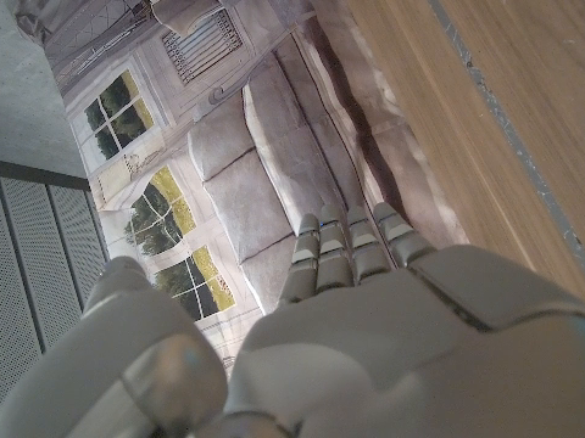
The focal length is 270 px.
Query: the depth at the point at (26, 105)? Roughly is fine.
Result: 111 centimeters.
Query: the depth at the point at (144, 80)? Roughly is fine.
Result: 77 centimeters.
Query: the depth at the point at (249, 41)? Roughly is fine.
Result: 71 centimeters.
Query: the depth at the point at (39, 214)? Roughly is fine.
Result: 134 centimeters.
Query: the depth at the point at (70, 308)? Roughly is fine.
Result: 128 centimeters.
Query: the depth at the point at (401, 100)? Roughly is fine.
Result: 55 centimeters.
